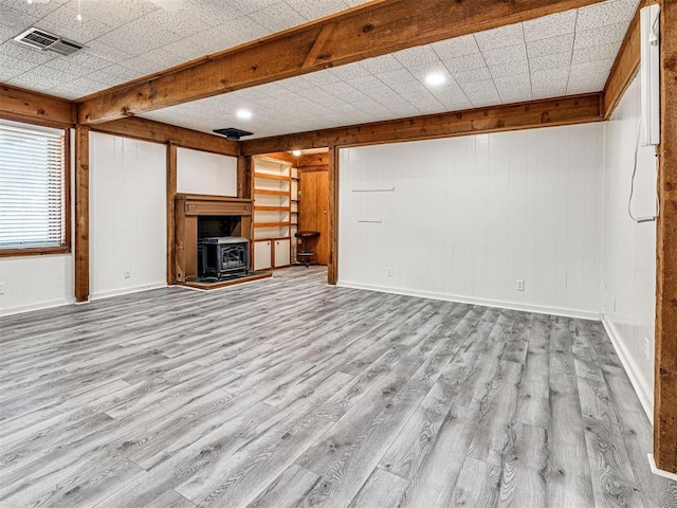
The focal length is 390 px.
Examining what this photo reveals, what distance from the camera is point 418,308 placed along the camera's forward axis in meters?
4.95

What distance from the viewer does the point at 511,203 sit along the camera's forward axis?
195 inches

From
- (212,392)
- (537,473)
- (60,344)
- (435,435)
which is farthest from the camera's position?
(60,344)

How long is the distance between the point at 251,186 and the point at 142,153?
2214 millimetres

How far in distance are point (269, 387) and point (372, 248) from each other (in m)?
3.84

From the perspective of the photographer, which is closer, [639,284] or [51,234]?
[639,284]

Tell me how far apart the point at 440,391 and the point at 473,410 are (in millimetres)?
290

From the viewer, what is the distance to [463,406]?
238 centimetres

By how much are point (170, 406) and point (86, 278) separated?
367 cm

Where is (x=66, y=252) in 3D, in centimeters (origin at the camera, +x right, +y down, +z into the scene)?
(-348, -2, 502)

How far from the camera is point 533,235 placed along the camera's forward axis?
483 centimetres

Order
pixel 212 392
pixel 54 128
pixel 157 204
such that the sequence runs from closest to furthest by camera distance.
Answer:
pixel 212 392, pixel 54 128, pixel 157 204

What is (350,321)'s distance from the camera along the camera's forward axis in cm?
430

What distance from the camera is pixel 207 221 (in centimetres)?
720

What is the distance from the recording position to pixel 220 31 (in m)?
2.95

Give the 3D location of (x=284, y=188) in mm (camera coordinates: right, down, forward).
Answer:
(-1266, -1512, 9117)

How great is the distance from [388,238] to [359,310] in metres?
1.63

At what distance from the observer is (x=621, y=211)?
339 cm

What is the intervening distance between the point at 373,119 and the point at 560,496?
5.01 meters

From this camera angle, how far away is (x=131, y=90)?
4.26 m

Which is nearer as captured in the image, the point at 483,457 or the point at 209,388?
the point at 483,457

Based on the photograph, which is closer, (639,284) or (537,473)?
(537,473)

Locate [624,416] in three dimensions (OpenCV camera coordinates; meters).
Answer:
(1.64, 0.93, 2.25)
